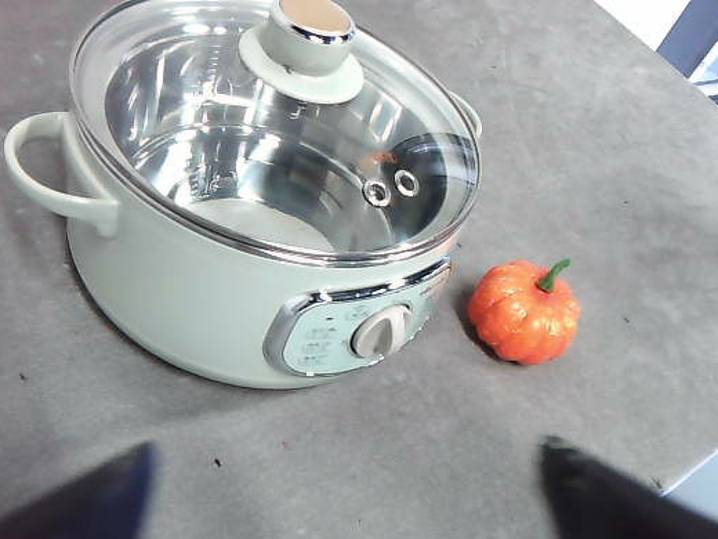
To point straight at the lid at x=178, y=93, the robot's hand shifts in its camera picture up.
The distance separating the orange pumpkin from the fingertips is 35.9 cm.
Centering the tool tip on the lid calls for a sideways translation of 11.1 cm to the left.
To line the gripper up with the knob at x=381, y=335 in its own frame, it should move 1.8 cm to the right and 5.2 cm down.
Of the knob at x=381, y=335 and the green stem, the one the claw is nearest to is the knob.
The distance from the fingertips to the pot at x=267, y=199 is 39.5 cm.
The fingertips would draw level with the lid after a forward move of 32.1 cm.
